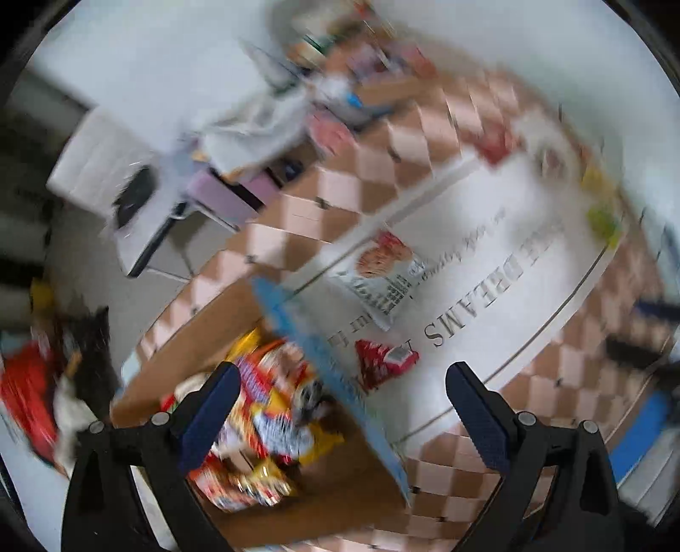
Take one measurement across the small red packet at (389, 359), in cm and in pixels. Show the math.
Real size ≈ 6.7 cm
Edges: (360, 365), (418, 354)
Size in the image = √((418 − 360)² + (365 − 354)²) = 59 px
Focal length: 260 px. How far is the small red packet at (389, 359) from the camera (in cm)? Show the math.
Depth = focal length × real size ÷ size in the image = 260 × 6.7 ÷ 59 = 29.5 cm
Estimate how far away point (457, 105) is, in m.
0.30
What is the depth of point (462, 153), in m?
0.29
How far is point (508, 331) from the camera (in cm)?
26.0
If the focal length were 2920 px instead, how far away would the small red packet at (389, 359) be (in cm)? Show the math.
Depth = focal length × real size ÷ size in the image = 2920 × 6.7 ÷ 59 = 331.6 cm
